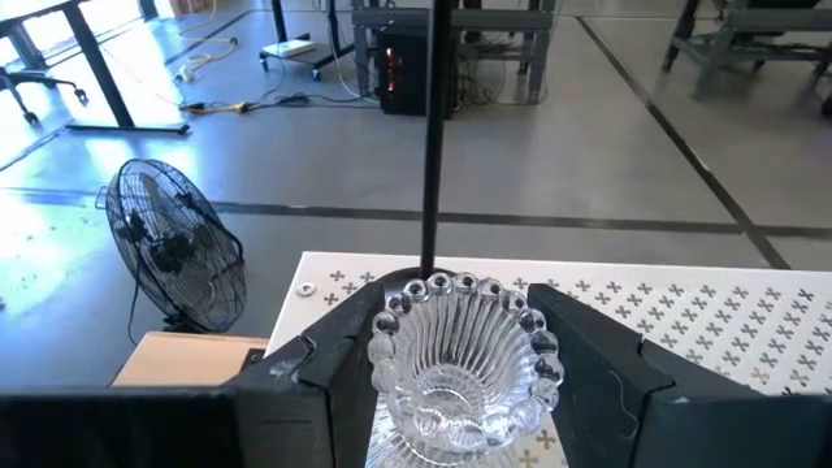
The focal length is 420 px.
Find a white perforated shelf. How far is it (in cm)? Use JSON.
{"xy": [728, 319], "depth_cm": 20.7}
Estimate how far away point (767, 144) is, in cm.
247.0
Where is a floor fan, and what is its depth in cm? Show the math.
Position in the image: (170, 261)
Edges: (118, 171), (233, 323)
Size in pixels = √((233 − 118)² + (323 − 171)²) = 191 px
Actual size ≈ 58.0 cm
Distance from the camera = focal length × actual size ÷ size in pixels = 420 × 58.0 ÷ 191 = 127.5 cm
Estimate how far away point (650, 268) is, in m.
0.236
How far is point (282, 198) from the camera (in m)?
2.057
